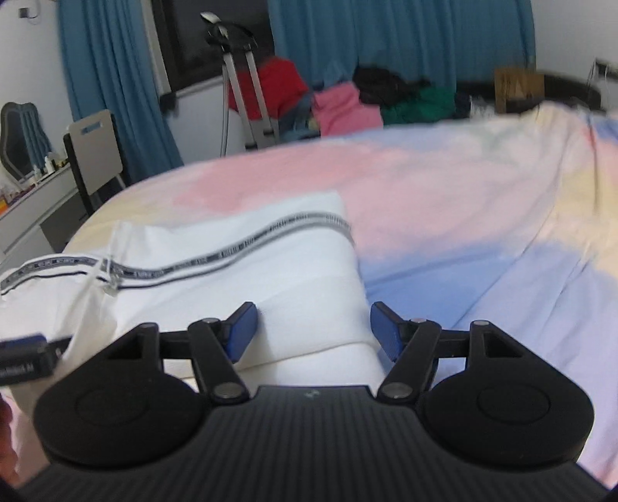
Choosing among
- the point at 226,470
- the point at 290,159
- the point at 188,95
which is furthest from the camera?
the point at 188,95

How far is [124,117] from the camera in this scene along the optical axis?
1.487m

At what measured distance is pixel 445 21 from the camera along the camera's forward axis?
108.7 centimetres

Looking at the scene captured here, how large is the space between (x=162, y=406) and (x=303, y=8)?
1.670 metres

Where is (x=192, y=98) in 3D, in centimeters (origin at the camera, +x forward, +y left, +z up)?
(152.3, 76.9, 90.2)

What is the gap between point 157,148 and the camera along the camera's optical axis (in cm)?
160.5

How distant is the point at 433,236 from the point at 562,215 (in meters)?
0.191

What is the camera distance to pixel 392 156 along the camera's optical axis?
0.421 meters

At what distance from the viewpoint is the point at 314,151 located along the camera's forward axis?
1.624ft

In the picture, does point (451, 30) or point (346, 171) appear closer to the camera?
point (346, 171)

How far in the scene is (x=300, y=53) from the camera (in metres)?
1.284

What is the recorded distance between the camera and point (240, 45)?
93.3 cm

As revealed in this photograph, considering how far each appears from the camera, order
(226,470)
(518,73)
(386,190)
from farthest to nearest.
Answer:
(518,73) > (386,190) > (226,470)

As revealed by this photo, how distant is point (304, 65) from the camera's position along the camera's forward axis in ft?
4.345

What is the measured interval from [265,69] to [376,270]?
1203mm

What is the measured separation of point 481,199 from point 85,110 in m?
2.386

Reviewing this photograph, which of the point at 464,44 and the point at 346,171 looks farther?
the point at 464,44

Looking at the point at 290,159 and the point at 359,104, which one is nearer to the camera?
the point at 290,159

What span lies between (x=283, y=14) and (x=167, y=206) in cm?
133.3

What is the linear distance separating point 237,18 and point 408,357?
6.372ft

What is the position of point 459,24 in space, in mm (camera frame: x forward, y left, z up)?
(1097, -800, 1213)

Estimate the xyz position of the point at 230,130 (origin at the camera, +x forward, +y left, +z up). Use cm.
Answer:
(163.6, 52.6, 69.6)

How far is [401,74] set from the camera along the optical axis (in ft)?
4.379
